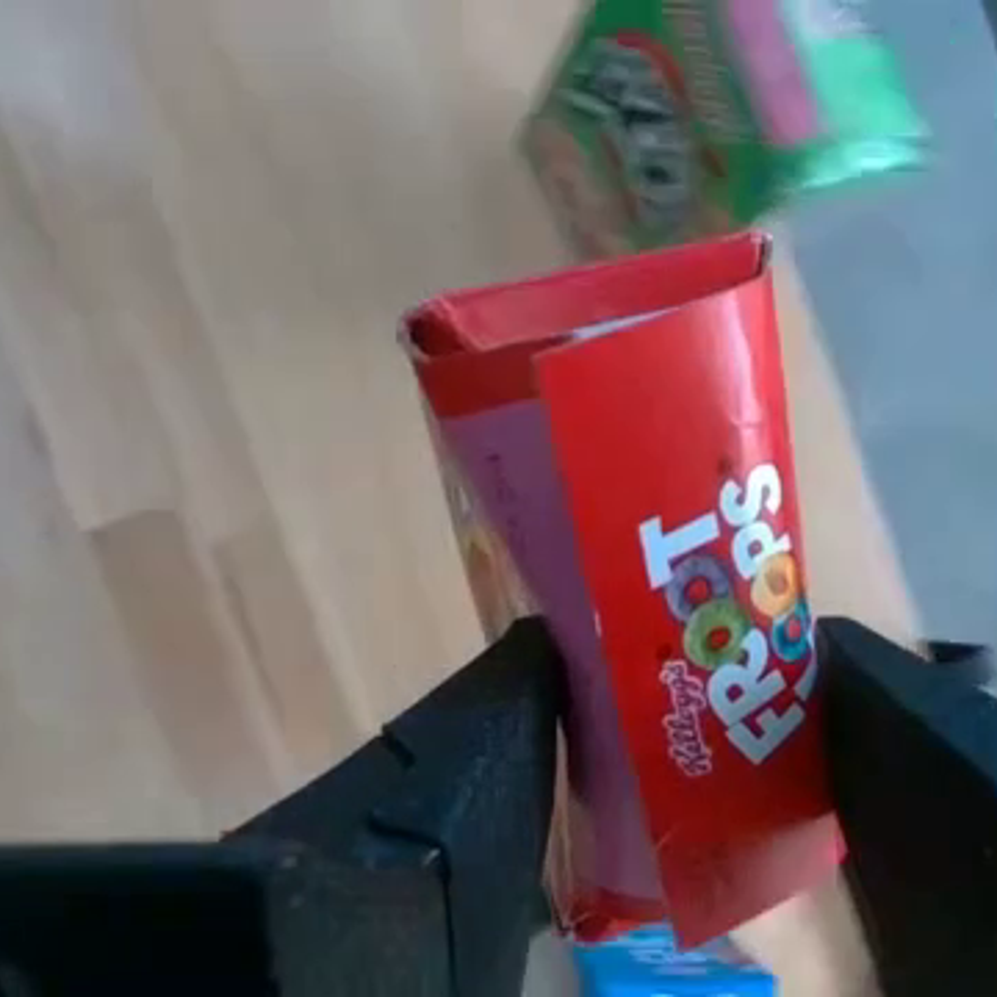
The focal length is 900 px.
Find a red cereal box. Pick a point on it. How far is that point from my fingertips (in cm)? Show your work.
Where the fingertips would meet: at (699, 651), depth ≈ 10.9 cm
Red cereal box: at (599, 369), depth ≈ 8.0 cm
Forward = object depth - fingertip depth = 8.0 - 10.9 = -2.9 cm
Right of the fingertips ≈ -1.2 cm
Down from the fingertips ≈ -3.0 cm
Total distance = √(forward² + right² + down²) = √((-2.9)² + (-1.2)² + (-3.0)²) = 4.3 cm
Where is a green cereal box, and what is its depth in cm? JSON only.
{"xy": [721, 109], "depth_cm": 19.6}
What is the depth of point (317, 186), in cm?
27.2
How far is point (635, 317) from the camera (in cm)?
8.2
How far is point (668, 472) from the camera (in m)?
0.083
